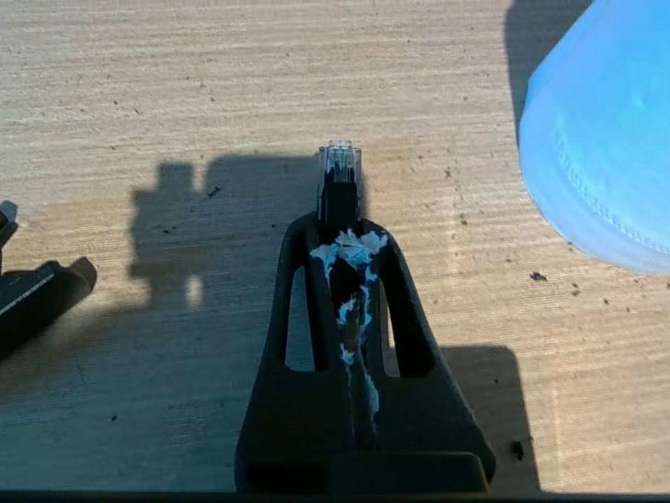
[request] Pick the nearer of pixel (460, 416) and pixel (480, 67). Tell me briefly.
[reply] Looks like pixel (460, 416).
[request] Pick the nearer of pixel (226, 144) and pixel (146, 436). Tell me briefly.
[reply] Looks like pixel (146, 436).
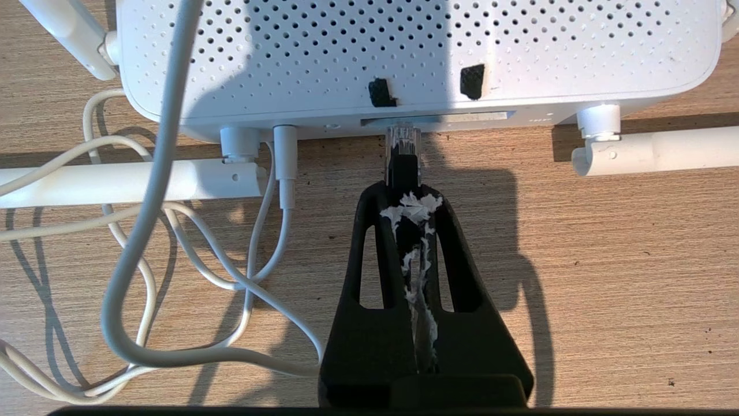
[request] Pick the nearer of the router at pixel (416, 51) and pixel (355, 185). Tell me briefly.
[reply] Looks like the router at pixel (416, 51).
